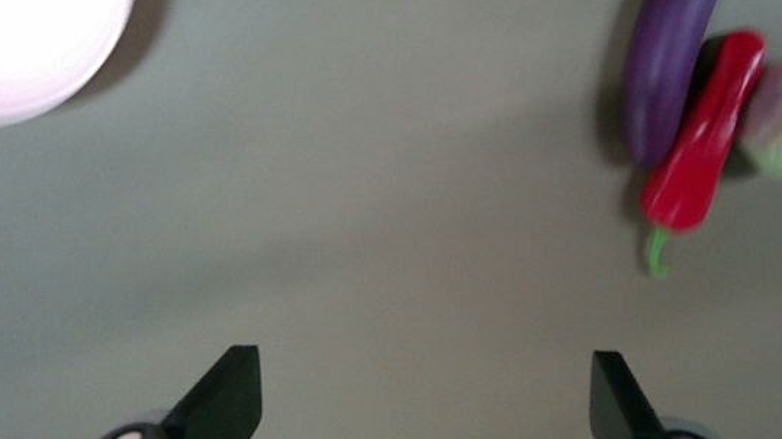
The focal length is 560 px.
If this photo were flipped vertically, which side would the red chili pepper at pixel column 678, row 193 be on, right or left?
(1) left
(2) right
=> (2) right
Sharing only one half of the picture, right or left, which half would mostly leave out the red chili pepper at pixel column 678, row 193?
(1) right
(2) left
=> (2) left
